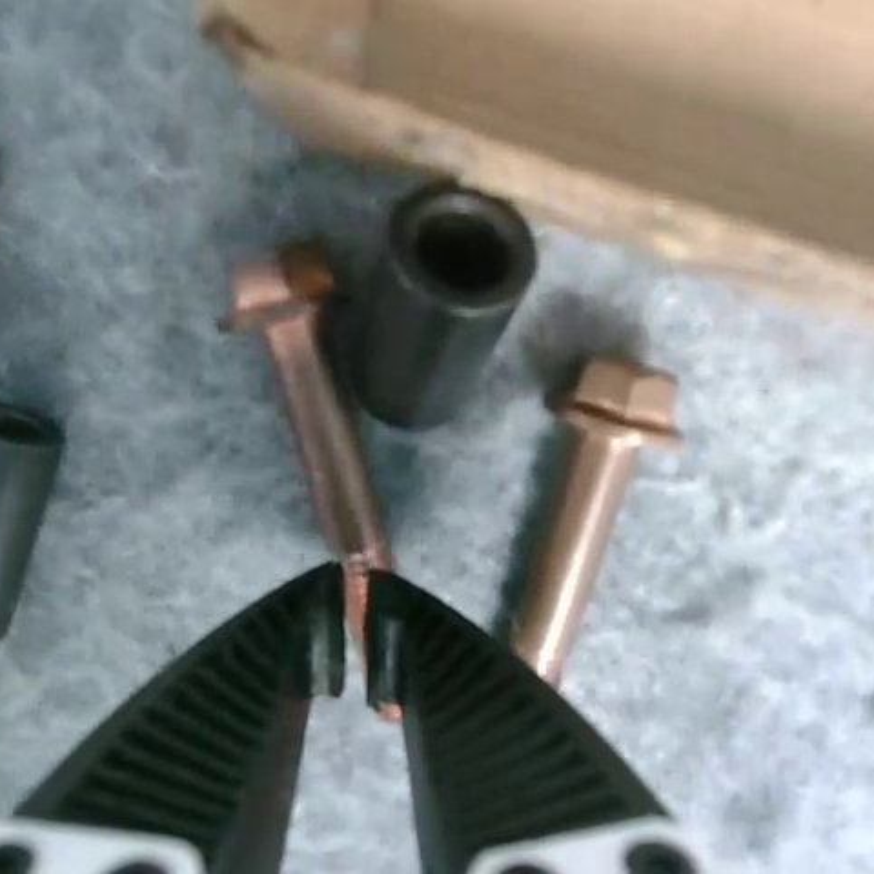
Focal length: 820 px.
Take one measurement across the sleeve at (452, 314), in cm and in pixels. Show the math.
Actual span ≈ 1.8 cm
Edge pixels: (367, 276), (500, 336)
Span in the image = √((500 - 367)² + (336 - 276)²) = 146 px
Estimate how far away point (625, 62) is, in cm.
11.5
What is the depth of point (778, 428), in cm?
12.5
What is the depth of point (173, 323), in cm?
12.5
